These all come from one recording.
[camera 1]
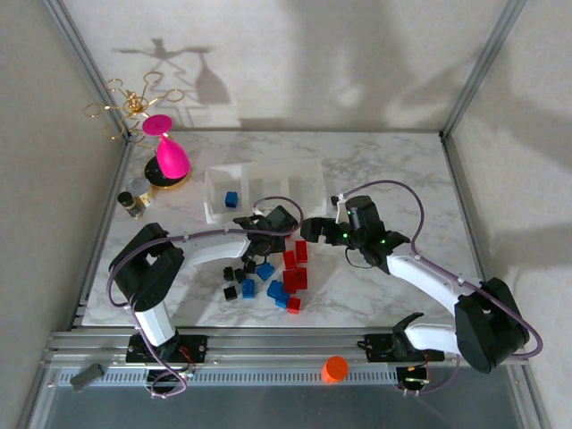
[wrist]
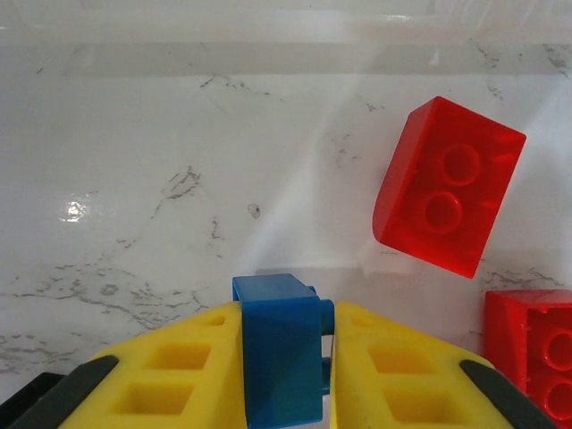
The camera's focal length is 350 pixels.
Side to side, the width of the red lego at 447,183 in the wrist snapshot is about 3.7 centimeters.
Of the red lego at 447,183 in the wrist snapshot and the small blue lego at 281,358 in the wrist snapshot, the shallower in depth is the small blue lego.
